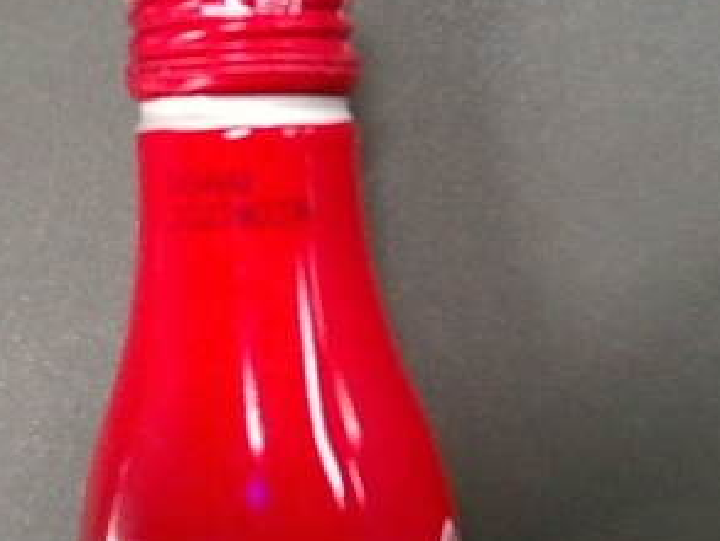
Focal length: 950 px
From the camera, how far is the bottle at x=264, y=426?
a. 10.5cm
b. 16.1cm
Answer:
a.
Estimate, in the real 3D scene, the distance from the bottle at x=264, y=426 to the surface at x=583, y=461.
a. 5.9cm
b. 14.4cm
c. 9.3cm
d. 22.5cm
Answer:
a.
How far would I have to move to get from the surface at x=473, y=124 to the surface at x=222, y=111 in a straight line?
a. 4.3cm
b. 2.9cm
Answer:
a.
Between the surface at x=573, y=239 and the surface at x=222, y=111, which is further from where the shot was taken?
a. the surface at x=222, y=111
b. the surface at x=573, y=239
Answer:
b.
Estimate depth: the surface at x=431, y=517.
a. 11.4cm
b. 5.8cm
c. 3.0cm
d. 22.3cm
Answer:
a.
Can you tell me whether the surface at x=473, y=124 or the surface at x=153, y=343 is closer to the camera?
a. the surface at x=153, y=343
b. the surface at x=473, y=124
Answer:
a.
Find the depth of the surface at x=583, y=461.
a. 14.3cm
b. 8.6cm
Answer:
a.
